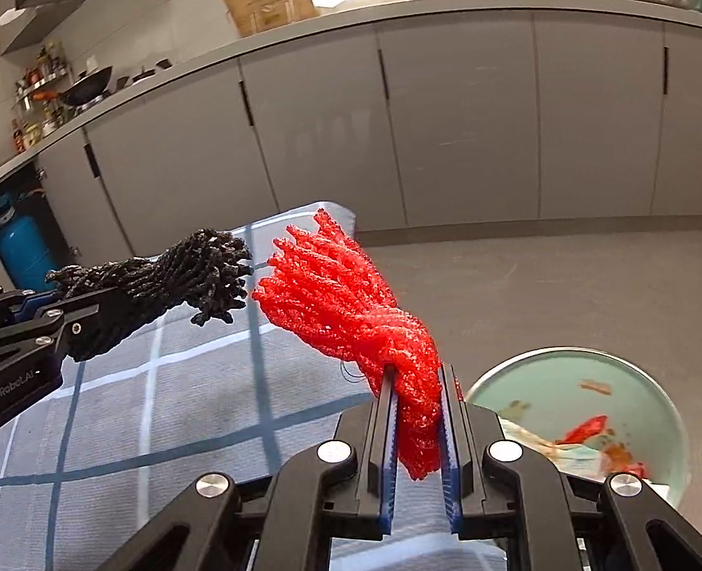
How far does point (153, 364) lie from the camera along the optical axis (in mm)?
327

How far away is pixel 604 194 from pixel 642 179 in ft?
0.474

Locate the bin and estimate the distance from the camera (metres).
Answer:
(662, 397), 0.259 metres

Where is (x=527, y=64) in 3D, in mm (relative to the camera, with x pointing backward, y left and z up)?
(-856, -450, 596)

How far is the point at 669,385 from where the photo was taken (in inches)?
25.19

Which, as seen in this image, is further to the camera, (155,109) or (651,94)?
(155,109)

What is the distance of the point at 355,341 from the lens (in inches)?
5.16

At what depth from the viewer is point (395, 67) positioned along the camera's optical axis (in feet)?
3.128

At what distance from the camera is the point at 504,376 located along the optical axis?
34.7 centimetres

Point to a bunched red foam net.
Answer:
(349, 307)

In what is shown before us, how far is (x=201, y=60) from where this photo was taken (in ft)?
3.376

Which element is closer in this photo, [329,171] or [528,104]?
[528,104]

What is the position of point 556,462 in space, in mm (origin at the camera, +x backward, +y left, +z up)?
(-299, -182, -165)

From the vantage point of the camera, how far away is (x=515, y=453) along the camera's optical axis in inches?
2.78

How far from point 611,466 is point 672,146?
1.081 meters

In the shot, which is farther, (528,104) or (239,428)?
(528,104)

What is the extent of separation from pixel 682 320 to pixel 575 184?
0.524 meters

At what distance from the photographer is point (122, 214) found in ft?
4.847

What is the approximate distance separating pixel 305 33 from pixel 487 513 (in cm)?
115.5
